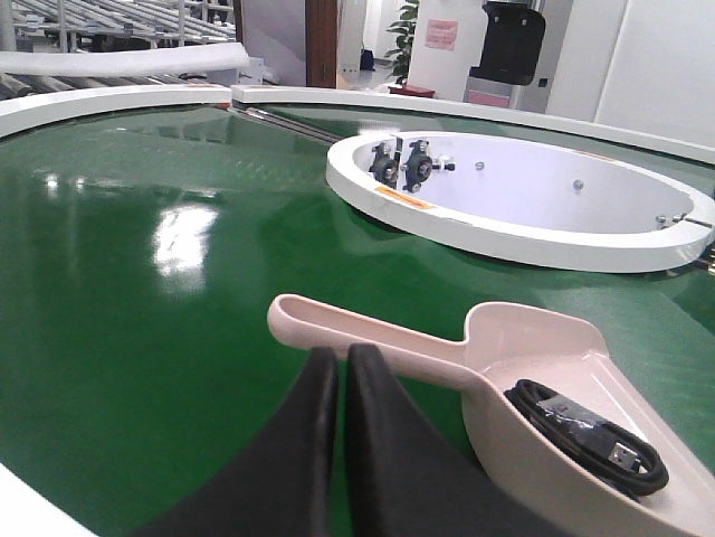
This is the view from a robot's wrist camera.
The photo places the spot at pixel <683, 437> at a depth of 37.9 centimeters.
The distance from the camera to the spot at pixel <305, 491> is 6.6 centimeters.
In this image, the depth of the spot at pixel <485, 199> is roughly 115.8 centimeters.
